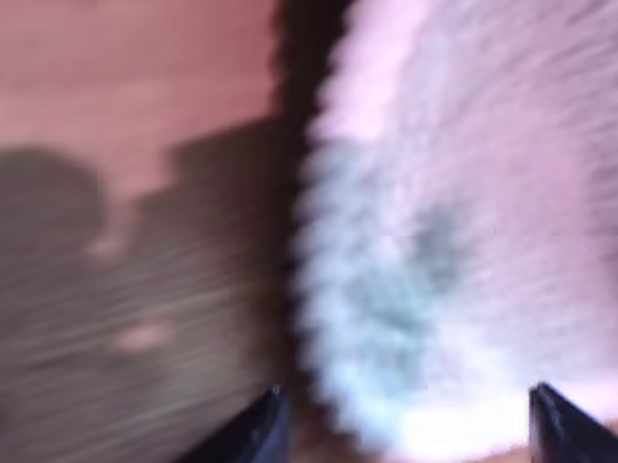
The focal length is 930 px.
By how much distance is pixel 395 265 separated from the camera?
0.480ft

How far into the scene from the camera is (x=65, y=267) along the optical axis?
0.405ft

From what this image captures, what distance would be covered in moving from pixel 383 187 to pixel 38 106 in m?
0.051

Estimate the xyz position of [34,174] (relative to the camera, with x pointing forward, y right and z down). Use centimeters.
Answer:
(12.0, -3.4, -0.7)

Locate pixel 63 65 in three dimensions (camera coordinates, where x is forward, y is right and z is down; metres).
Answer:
(0.121, -0.031, -0.021)

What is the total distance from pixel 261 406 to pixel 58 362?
0.027m

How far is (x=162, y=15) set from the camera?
12.9 cm

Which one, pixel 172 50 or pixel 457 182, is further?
pixel 457 182

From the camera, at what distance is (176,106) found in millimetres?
131

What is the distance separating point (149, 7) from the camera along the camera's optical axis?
0.418 feet

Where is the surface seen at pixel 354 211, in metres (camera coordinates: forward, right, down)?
(0.139, 0.007, -0.003)

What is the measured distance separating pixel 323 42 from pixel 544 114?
44mm

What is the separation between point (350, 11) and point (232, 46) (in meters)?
0.023

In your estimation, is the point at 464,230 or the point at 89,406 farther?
the point at 464,230

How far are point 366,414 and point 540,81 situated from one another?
2.57 inches

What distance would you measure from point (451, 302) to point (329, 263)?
2.8cm

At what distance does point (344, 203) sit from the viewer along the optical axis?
0.138m

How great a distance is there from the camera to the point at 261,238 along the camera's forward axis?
14.1 centimetres

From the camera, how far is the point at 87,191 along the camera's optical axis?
4.91 inches

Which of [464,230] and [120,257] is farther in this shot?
[464,230]

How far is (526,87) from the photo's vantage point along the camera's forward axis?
0.524ft
